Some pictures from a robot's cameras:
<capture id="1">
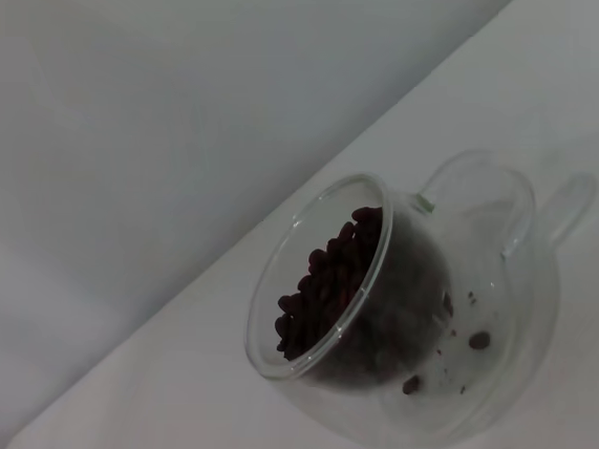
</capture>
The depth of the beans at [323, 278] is 10.1 in.
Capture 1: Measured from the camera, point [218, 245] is 22.1 in away.
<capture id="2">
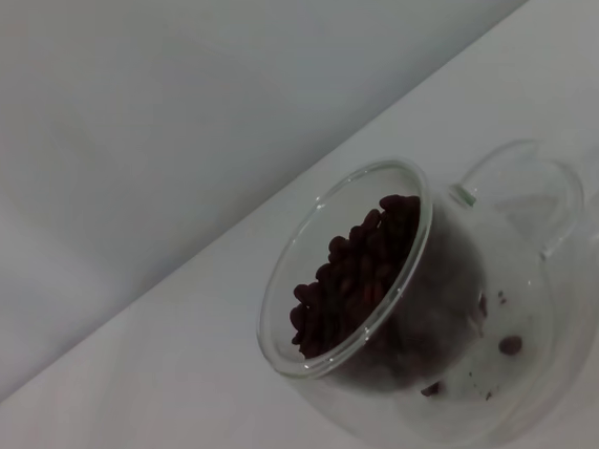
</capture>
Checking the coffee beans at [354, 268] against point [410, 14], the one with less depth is the coffee beans at [354, 268].
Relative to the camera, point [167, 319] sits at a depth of 20.4 in.
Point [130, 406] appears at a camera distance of 18.9 in.
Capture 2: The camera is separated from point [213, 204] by 20.9 in.
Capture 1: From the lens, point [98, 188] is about 20.5 in away.
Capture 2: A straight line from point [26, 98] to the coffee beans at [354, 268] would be 13.3 in long.
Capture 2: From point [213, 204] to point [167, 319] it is 4.0 in.
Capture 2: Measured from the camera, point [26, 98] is 18.4 in away.
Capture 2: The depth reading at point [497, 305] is 9.3 in.
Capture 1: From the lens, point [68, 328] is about 25.8 in away.
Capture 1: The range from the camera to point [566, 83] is 11.3 in.
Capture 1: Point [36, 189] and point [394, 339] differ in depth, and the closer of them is point [394, 339].
